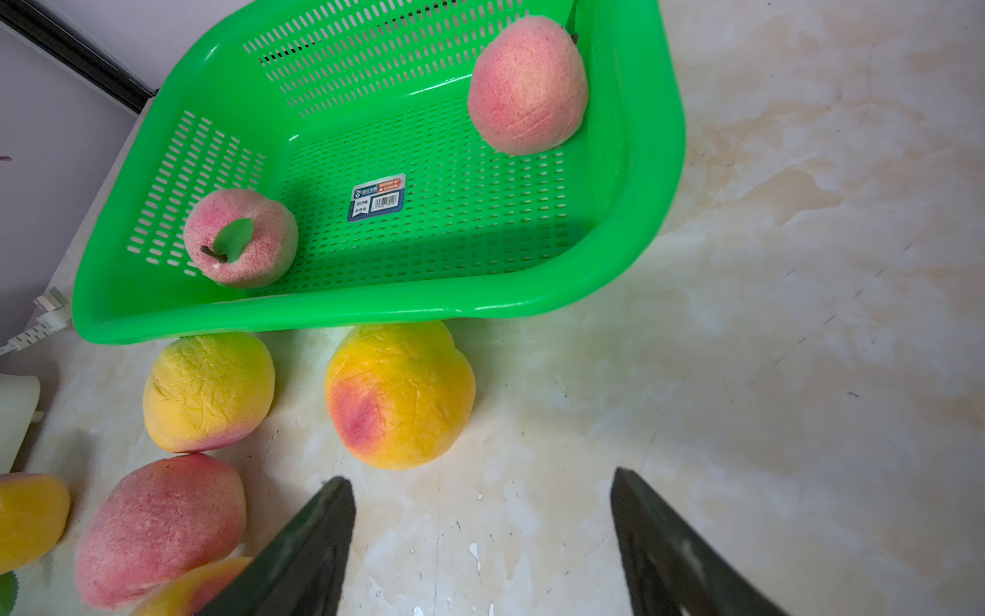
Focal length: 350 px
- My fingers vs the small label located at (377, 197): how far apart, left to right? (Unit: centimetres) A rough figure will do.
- Left 9 cm
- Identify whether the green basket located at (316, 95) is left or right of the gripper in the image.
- Left
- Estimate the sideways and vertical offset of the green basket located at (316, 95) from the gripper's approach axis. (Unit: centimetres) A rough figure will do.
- Left 16 cm, up 10 cm
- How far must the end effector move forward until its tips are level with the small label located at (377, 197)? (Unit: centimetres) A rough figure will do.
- 24 cm
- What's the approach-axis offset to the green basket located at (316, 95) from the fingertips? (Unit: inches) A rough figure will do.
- 12 in
